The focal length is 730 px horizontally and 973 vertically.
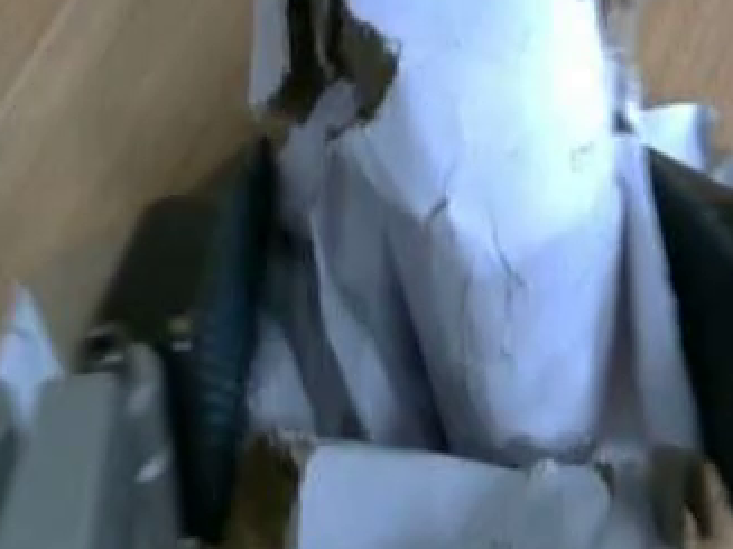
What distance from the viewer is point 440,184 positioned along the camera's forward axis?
0.091 metres

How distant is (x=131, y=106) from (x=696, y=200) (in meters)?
0.113

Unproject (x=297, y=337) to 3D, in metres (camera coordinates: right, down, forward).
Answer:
(-0.011, 0.007, 0.118)

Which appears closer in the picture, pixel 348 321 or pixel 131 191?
pixel 348 321

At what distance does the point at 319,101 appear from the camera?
0.114 meters

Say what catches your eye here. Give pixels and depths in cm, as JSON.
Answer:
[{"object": "crumpled white paper wad", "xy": [476, 133], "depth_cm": 9.1}]

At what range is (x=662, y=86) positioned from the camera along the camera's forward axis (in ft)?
0.472

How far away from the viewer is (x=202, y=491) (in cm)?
9.1

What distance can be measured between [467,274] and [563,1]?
0.096 feet

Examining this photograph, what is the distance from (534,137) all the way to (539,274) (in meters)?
0.013

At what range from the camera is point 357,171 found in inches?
3.87

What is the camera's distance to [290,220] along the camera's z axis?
0.399 ft

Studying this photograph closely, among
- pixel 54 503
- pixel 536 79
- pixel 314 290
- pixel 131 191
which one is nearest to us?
pixel 54 503

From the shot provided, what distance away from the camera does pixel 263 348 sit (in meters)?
0.119

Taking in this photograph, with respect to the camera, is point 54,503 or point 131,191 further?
point 131,191

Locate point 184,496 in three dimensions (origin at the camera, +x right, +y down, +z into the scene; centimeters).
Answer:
(-2.2, 2.0, 9.1)

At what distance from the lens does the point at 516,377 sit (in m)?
0.094

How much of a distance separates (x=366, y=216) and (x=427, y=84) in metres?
0.017
